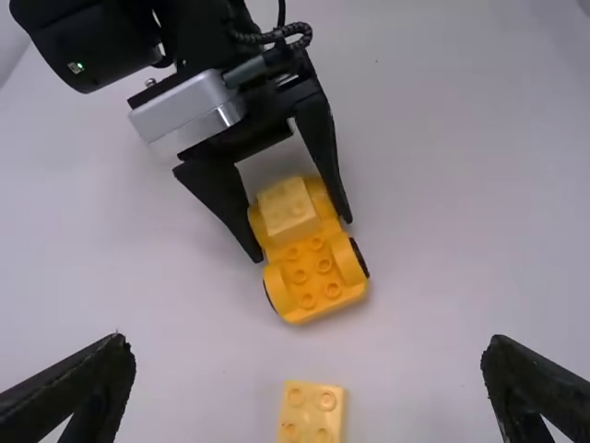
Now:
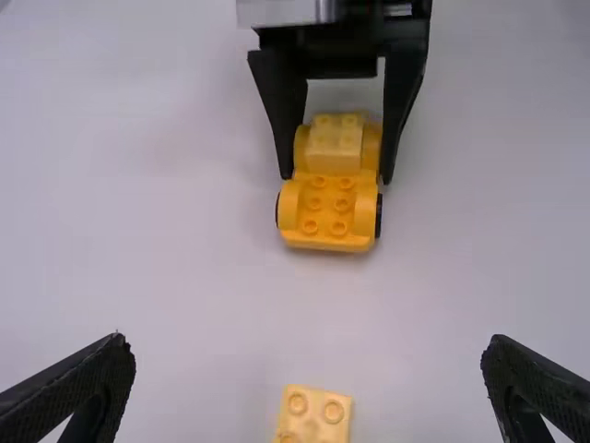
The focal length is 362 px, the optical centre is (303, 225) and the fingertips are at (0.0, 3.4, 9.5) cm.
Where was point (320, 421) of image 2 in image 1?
[316, 410]
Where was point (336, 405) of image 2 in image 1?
[330, 395]
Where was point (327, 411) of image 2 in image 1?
[322, 400]
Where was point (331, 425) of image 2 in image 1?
[326, 412]
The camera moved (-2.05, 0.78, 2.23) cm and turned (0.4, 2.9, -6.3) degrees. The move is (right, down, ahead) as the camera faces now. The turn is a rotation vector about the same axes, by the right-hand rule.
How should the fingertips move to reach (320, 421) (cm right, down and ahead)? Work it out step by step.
Match in image 1: (316, 410)
Lens distortion: small
Without the rotation = (316, 410) rotated by (-0.4, -2.9, 6.3) degrees = (277, 413)
Disparity in x = 277 - 320 = -43 px
Pixels from centre = 277 - 303 = -26 px
Depth = (focal length * move right - pixels from centre * move ahead) / disparity = (362 * (-2.05) - (-26) * 2.23) / (-43) = (-742.1 - (-57.98)) / (-43) = -684.12 / (-43) = 15.9 cm
Right of the camera = (x - centre x) * depth / focal length = (320 - 303) * 15.9 / 362 = 0.7 cm
Down from the camera = (y - centre y) * depth / focal length = (421 - 225) * 15.9 / 362 = 8.6 cm
From the fingertips = (right, down, depth) - fingertips = (0.7, 8.6, 15.9) - (0.0, 3.4, 9.5) = (0.7, 5.2, 6.4) cm
Between the fingers? no
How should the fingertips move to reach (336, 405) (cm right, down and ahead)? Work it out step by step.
Match in image 1: (330, 395)
Lens distortion: small
Without the rotation = (330, 395) rotated by (-0.4, -2.9, 6.3) degrees = (293, 399)
Disparity in x = 293 - 336 = -43 px
Pixels from centre = 293 - 303 = -10 px
Depth = (focal length * move right - pixels from centre * move ahead) / disparity = (362 * (-2.05) - (-10) * 2.23) / (-43) = (-742.1 - (-22.3)) / (-43) = -719.8 / (-43) = 16.7 cm
Right of the camera = (x - centre x) * depth / focal length = (336 - 303) * 16.7 / 362 = 1.5 cm
Down from the camera = (y - centre y) * depth / focal length = (405 - 225) * 16.7 / 362 = 8.3 cm
From the fingertips = (right, down, depth) - fingertips = (1.5, 8.3, 16.7) - (0.0, 3.4, 9.5) = (1.5, 4.9, 7.2) cm
Between the fingers? no
